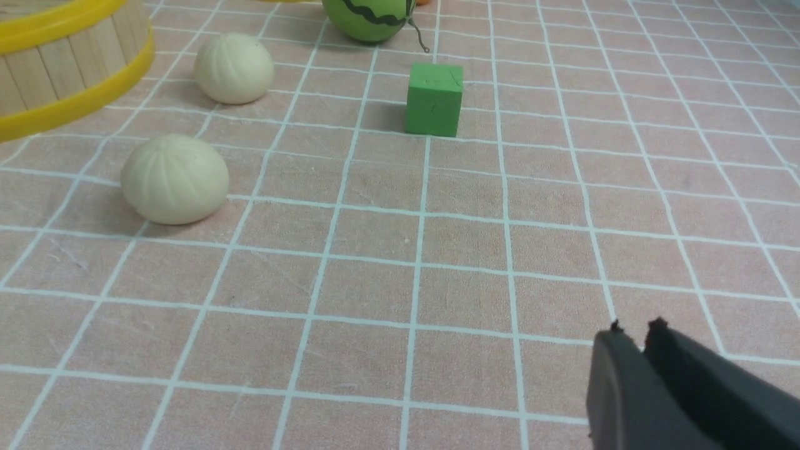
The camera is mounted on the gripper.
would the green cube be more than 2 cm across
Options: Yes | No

Yes

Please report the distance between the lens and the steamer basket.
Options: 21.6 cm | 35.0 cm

35.0 cm

